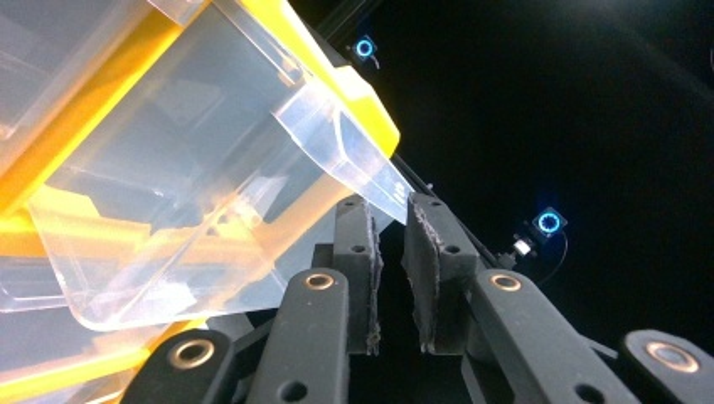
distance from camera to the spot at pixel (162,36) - 8.2 cm
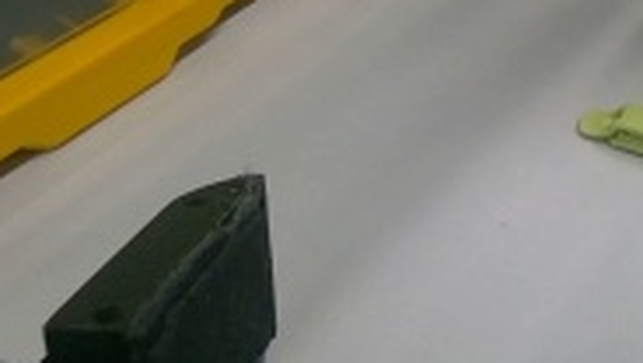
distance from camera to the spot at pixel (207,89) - 29.1 cm
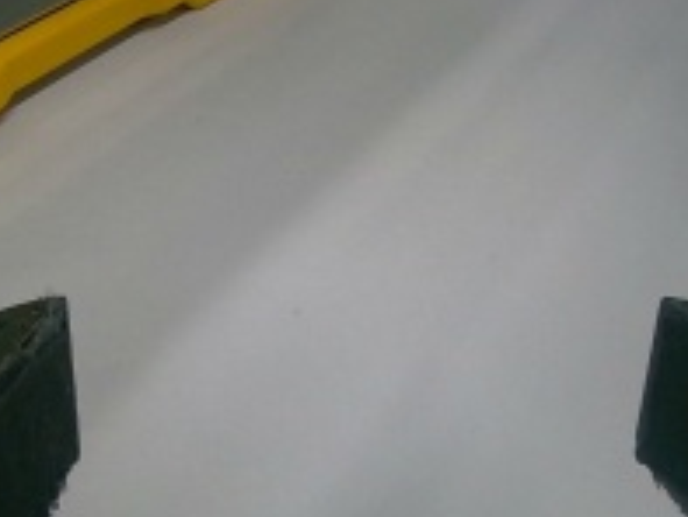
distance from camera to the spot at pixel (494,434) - 21.4 cm
